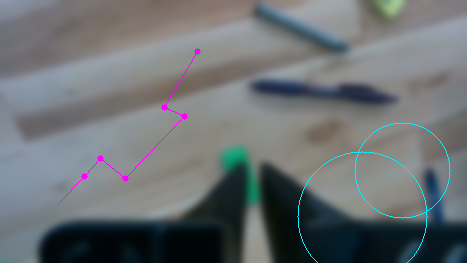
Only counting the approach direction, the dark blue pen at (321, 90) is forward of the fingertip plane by 10 cm.
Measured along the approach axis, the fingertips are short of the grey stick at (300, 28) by 11 cm.
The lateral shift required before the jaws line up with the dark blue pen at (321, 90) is 6 cm right.
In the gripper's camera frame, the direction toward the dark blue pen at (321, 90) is up.
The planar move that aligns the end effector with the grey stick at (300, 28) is 4 cm right and 7 cm up.
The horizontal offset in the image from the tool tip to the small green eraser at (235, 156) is 1 cm left.
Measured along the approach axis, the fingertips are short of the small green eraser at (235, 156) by 8 cm.
